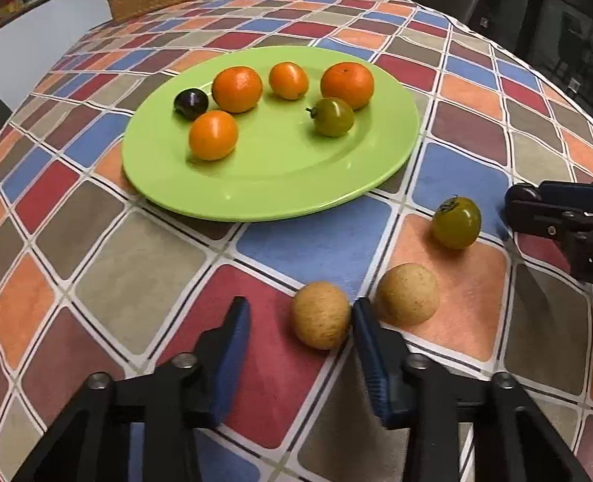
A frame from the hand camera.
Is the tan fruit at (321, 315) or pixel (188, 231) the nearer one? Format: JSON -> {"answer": "tan fruit at (321, 315)"}
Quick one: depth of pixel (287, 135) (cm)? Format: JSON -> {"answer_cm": 20.1}
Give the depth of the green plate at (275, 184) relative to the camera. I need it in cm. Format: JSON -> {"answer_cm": 16.2}
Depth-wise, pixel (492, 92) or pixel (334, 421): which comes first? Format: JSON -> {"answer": "pixel (334, 421)"}
